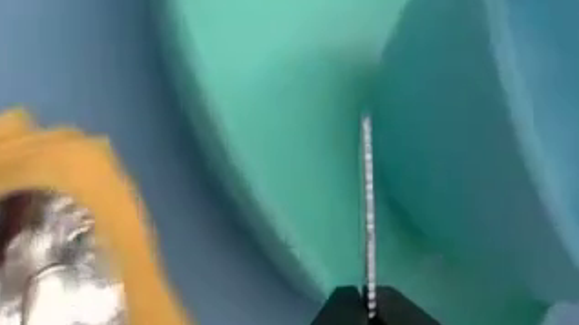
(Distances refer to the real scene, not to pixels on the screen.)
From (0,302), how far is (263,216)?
0.07 metres

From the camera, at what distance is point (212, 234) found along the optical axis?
19.2 cm

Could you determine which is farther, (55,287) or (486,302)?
(486,302)

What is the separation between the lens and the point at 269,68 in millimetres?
232

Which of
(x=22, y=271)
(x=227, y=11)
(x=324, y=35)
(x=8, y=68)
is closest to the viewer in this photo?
(x=22, y=271)

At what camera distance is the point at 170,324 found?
0.506 ft

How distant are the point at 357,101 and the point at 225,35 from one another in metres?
0.07

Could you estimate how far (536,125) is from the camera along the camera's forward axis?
0.949 ft

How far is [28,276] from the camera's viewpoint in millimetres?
121

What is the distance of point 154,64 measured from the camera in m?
0.20

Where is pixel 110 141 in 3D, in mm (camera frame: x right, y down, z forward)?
(-53, -6, 176)

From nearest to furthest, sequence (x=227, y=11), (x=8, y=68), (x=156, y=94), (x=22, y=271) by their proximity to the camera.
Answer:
1. (x=22, y=271)
2. (x=8, y=68)
3. (x=156, y=94)
4. (x=227, y=11)

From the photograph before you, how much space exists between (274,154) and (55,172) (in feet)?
0.30

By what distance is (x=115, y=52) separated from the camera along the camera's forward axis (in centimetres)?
18.7

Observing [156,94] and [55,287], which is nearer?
[55,287]

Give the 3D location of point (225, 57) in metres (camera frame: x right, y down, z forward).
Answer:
(-0.023, -0.037, 0.216)

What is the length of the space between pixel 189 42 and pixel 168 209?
0.173 feet

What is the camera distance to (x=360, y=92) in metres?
0.27

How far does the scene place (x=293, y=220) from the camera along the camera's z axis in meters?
0.21

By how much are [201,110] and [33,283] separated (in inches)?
2.52

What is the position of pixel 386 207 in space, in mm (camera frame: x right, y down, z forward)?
(40, 19, 242)

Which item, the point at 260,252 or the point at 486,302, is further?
the point at 486,302

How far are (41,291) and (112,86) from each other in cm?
7.9
